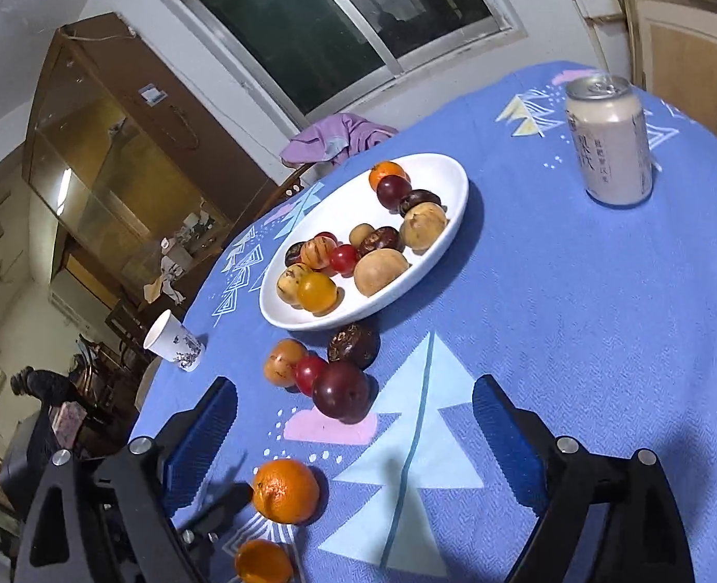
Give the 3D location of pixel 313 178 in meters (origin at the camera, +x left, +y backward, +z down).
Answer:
(0.223, -1.504, -0.563)

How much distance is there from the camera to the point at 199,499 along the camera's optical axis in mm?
241

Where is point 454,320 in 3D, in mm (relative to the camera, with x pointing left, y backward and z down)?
(-69, -221, 21)

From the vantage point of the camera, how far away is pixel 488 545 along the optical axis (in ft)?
0.361

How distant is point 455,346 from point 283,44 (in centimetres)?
157.2

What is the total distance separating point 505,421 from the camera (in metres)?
0.086

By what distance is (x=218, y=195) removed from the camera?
4.014 ft

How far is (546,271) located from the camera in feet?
0.640

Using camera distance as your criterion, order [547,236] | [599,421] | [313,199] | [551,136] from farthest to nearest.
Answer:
[313,199]
[551,136]
[547,236]
[599,421]

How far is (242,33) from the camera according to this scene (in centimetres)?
108.6

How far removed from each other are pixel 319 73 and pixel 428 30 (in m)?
0.547

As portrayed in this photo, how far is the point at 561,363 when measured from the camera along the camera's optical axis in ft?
0.497

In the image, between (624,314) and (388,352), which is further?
(388,352)

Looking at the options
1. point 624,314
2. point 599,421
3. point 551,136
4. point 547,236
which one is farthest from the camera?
point 551,136

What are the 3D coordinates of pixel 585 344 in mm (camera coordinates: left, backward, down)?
(-130, -147, 30)

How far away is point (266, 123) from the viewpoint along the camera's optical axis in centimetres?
131.6

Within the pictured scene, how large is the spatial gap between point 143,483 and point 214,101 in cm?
164.5

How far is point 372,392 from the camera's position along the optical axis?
0.223m

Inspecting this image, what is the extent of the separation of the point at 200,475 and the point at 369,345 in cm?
17.4

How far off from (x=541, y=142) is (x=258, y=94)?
1.406 meters

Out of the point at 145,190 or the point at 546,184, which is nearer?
the point at 546,184

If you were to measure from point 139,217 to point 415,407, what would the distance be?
174.9 cm

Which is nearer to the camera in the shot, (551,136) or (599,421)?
(599,421)
